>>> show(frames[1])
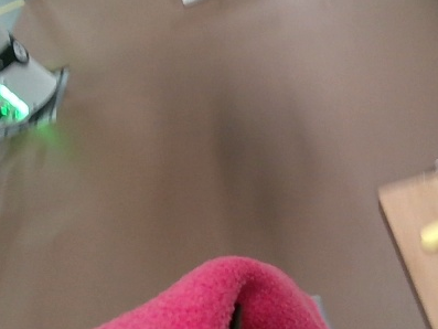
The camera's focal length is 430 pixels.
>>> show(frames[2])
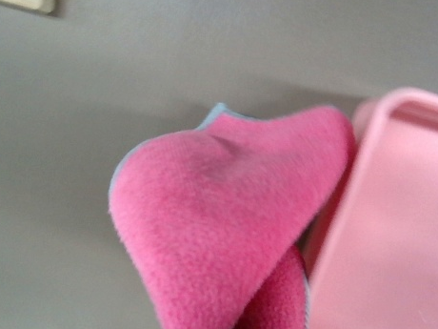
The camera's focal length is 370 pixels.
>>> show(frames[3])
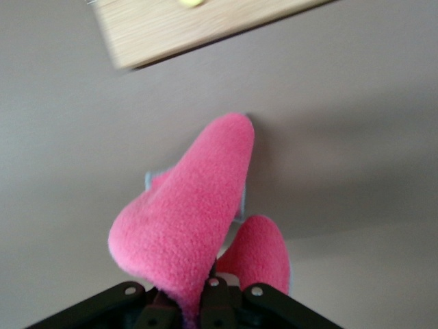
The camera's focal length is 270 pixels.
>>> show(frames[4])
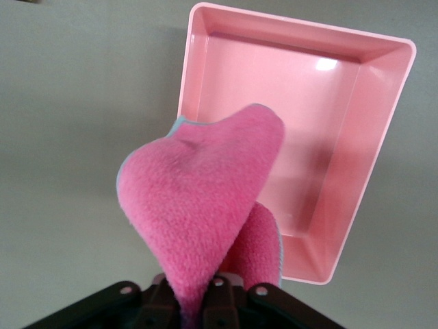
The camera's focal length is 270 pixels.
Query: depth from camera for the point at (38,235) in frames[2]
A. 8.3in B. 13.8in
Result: B.
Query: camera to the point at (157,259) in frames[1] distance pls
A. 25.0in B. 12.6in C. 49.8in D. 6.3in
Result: A.
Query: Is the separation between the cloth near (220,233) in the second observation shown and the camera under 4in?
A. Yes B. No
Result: B.
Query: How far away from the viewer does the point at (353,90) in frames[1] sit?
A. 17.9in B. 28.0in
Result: B.
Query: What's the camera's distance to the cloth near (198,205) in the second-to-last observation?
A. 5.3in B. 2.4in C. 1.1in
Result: A.
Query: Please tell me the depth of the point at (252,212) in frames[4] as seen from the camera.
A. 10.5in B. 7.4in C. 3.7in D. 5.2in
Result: B.
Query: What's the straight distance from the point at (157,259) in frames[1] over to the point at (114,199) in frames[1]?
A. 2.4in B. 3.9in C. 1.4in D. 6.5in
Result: D.
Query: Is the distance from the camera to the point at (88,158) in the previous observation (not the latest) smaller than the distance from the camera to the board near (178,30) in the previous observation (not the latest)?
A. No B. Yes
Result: A.
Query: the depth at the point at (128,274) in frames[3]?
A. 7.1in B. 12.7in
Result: B.
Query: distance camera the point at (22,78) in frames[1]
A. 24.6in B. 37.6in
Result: B.
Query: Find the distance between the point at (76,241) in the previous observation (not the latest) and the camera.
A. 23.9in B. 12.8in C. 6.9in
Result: B.
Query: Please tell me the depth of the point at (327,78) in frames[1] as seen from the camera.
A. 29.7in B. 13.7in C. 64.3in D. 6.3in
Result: A.
